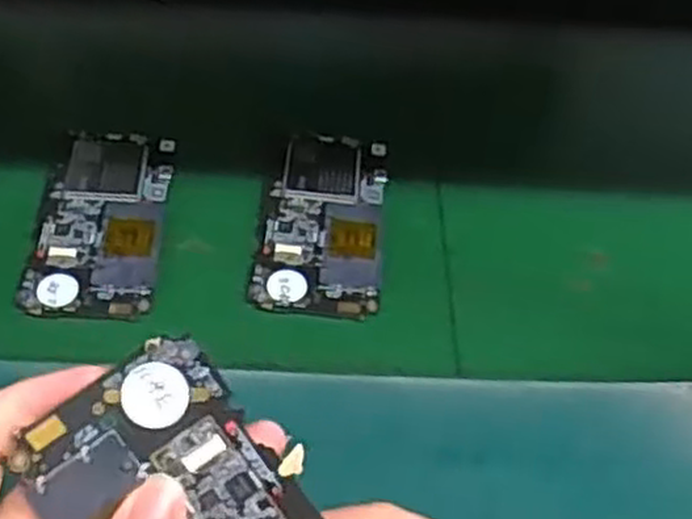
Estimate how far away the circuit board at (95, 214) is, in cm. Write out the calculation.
Opposite edges: (110, 134), (81, 317)
Physical size ≈ 9.9 cm
Apparent size = sqrt((110 - 81)^2 + (317 - 134)^2) = 185 px
Focal length ≈ 890 px
Distance = focal length * physical size / apparent size = 890 * 9.9 / 185 = 47.6 cm
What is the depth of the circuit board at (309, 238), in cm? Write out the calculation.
Opposite edges: (316, 134), (316, 314)
Physical size ≈ 9.8 cm
Apparent size = 314 - 134 = 180 px
Distance = focal length * physical size / apparent size = 890 * 9.8 / 180 = 48.5 cm
